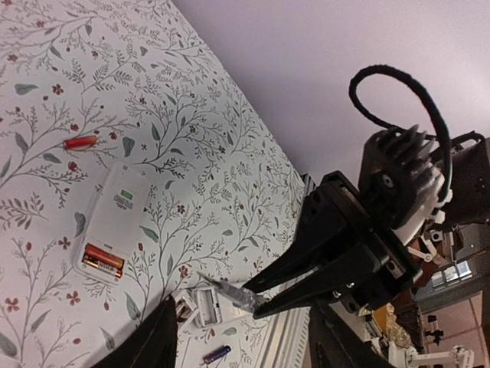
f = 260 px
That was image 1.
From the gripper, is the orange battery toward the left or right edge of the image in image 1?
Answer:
left
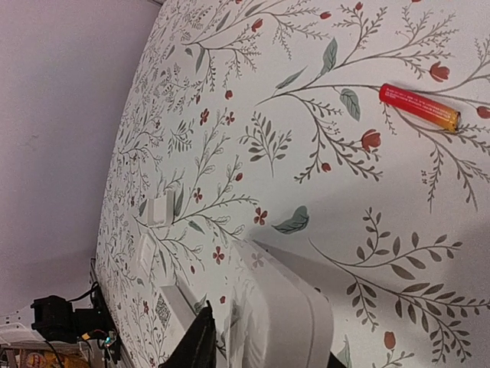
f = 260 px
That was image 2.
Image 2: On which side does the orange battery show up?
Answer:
right
